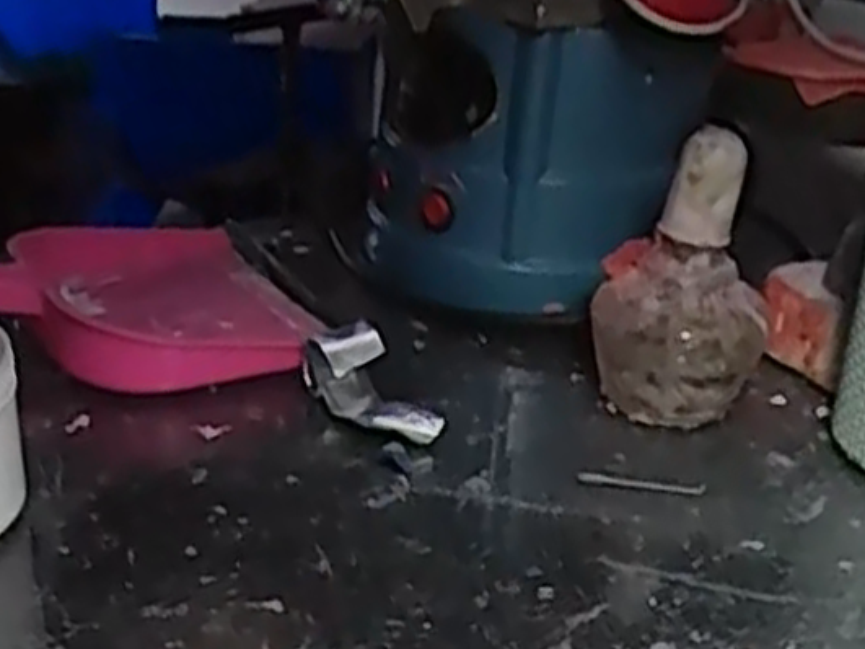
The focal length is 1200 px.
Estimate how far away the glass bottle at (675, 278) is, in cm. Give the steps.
Opposite edges: (692, 132), (722, 416)
True size ~ 12.0 cm
Size in pixels = sqrt((722 - 692)**2 + (416 - 132)**2) = 286 px
Distance = focal length * true size / size in pixels = 1200 * 12.0 / 286 = 50.3 cm
